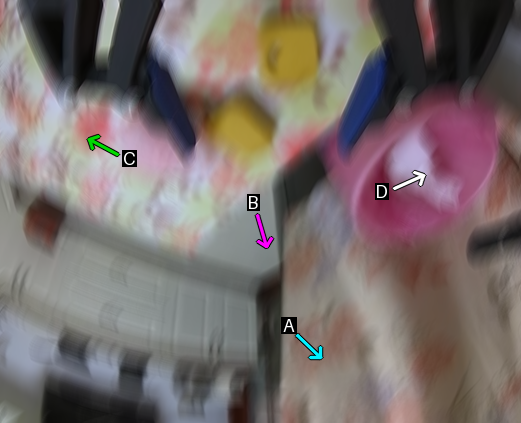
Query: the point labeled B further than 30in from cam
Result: Yes
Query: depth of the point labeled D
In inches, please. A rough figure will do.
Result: Roughly 13in
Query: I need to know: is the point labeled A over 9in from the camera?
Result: Yes
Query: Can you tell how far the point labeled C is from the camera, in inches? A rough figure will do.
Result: Roughly 10in
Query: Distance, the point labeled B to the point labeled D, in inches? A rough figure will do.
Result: Roughly 54in
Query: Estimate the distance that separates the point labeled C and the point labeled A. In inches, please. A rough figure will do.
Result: Roughly 22in
